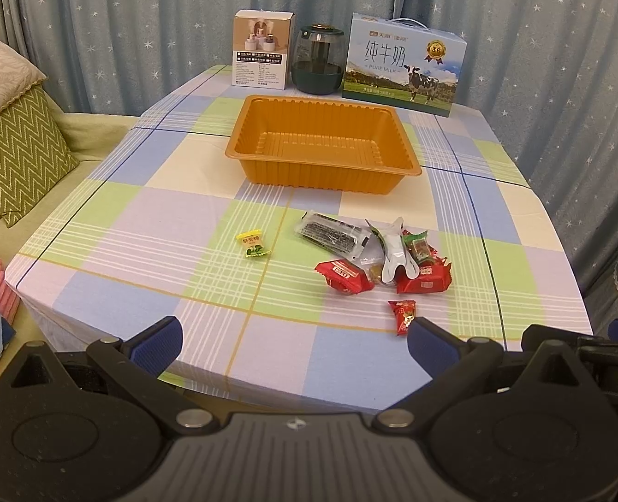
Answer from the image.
Q: Which is at a greater distance from the camera, point (406, 70) or point (404, 182)?
A: point (404, 182)
B: point (406, 70)
A: B
Q: Give the 3D distance separating point (543, 100) and point (205, 84).
A: 54.2 centimetres
B: 100.7 centimetres
A: B
Q: Depth of point (205, 84) from the viewer?
A: 218.2 centimetres
B: 76.0 centimetres
C: 128.8 centimetres
A: B
